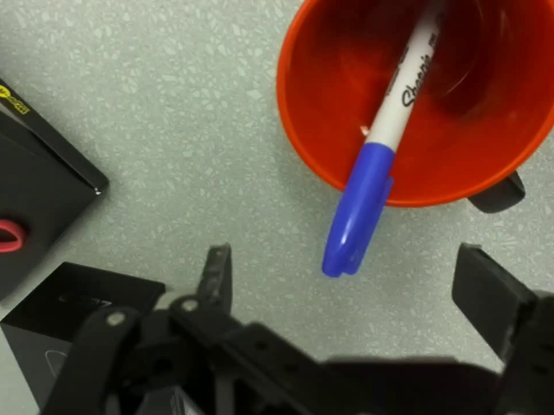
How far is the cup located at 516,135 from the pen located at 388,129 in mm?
They're about 43mm apart.
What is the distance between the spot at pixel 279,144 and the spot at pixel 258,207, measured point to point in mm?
Somewhere around 51mm.
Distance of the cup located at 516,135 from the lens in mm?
152mm from the camera.
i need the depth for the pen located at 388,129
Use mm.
Roughly 161mm.
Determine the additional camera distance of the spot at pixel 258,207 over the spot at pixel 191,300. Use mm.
Roughly 176mm farther from the camera.
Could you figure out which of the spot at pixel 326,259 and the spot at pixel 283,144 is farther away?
the spot at pixel 283,144
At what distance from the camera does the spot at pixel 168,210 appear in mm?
Approximately 314mm.
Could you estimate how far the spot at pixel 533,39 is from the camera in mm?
I'd estimate 153mm.
